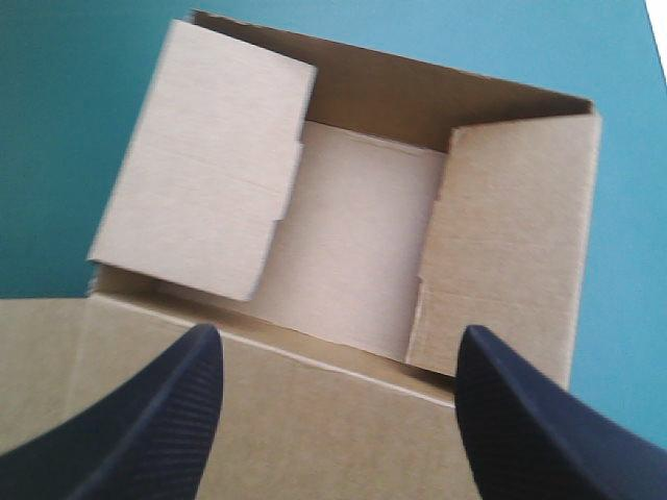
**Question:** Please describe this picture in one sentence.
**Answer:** A brown cardboard box with its flaps spread sits on a blue-green surface, with two dark gripper fingers reaching in from the bottom of the view.

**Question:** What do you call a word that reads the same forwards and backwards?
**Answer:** A palindrome

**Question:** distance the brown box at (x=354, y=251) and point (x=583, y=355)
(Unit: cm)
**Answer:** 18.8

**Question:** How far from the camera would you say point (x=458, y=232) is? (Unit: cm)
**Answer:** 35.5

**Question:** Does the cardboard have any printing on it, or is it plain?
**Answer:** The cardboard that can be seen is plain brown with no printing.

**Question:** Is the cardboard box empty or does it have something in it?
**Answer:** It looks empty

